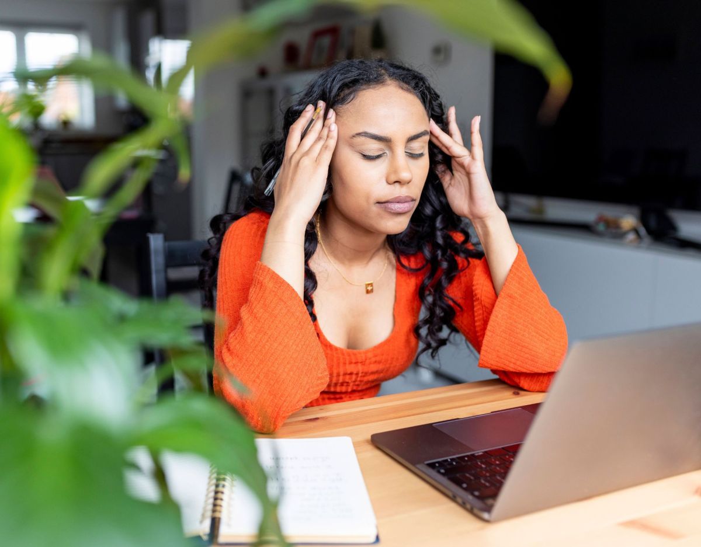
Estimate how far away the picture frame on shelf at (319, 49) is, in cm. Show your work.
Endpoints: (322, 26), (322, 67)
Real span ~ 27.2 cm
Span in pixels = 67 - 26 = 41 px
Focal length ~ 710 px
Depth = focal length * real span / span in pixels = 710 * 27.2 / 41 = 471.0 cm
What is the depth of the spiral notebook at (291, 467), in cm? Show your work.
Endpoints: (127, 489), (367, 489)
Real span ~ 23.9 cm
Span in pixels = 367 - 127 = 240 px
Depth = focal length * real span / span in pixels = 710 * 23.9 / 240 = 70.7 cm
